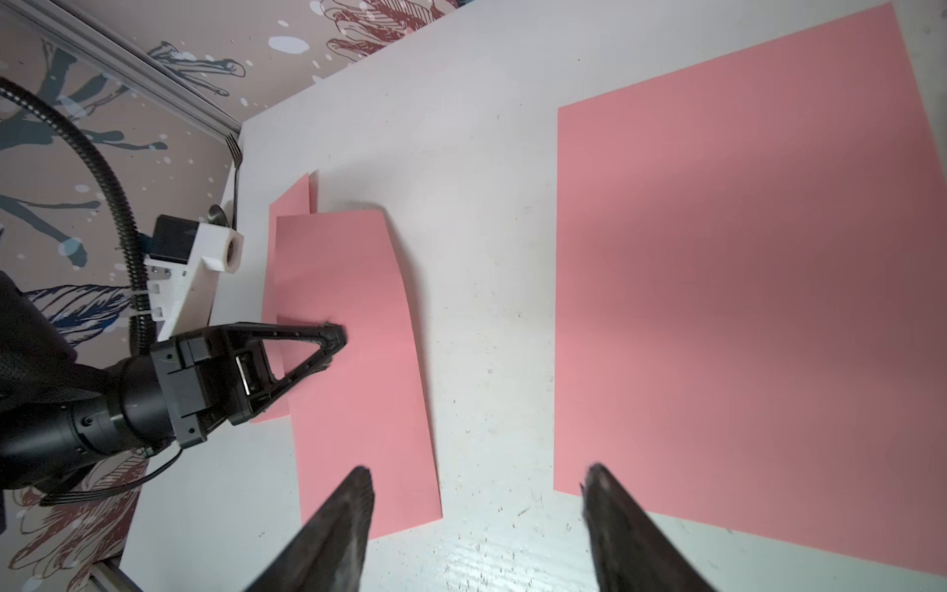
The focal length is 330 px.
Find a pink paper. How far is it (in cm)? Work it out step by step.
Location: (751, 255)
Edges: (750, 48), (750, 532)
Size in pixels = 532 − 48 = 484 px
Real size ≈ 29.6 cm
Distance = focal length × real size / size in pixels = 330 × 29.6 / 484 = 20.2 cm
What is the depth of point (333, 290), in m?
0.301
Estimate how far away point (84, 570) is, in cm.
50.5
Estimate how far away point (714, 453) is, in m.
0.195
